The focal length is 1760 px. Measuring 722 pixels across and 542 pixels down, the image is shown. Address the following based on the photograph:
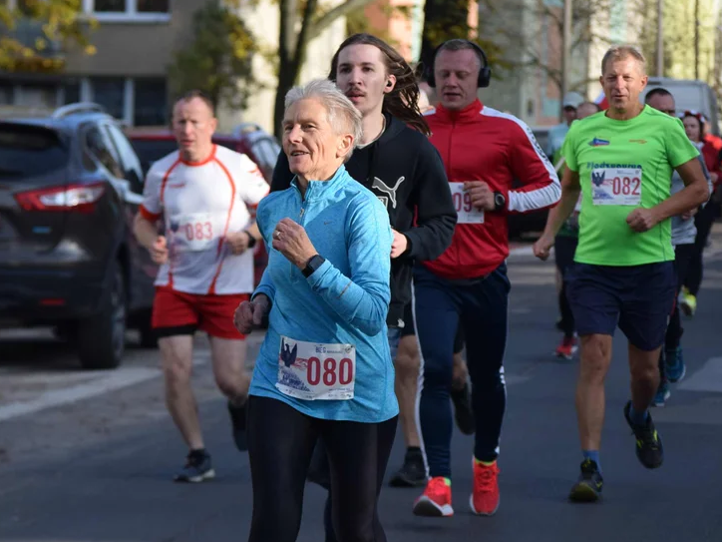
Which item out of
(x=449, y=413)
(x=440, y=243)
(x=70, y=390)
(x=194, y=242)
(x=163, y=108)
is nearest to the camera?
(x=440, y=243)

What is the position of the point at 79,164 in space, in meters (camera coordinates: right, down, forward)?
(-2.07, -0.78, 12.86)

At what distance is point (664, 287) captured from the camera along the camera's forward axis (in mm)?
8193

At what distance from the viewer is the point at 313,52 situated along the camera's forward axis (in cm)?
5333

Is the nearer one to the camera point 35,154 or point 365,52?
point 365,52

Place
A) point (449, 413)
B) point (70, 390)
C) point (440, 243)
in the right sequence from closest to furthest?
point (440, 243) → point (449, 413) → point (70, 390)

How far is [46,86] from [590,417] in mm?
45312

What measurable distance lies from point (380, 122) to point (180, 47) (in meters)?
43.8

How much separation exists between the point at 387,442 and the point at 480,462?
106 inches

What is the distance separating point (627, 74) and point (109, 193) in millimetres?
5779

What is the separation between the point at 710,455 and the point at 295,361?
16.6ft

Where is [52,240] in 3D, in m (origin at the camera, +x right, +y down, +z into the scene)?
(-2.24, -0.22, 12.70)

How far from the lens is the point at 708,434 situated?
10.0 metres

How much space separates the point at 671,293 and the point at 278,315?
12.6 feet

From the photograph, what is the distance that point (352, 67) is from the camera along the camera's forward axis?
5979mm

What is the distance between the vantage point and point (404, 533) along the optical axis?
290 inches

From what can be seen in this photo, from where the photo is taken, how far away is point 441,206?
600cm

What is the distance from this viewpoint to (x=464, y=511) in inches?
309

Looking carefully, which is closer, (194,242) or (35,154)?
(194,242)

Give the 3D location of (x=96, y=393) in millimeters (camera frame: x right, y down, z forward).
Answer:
(-1815, 841, 12025)

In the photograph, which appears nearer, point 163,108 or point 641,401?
point 641,401

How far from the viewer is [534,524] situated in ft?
24.7

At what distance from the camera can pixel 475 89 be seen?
7566mm
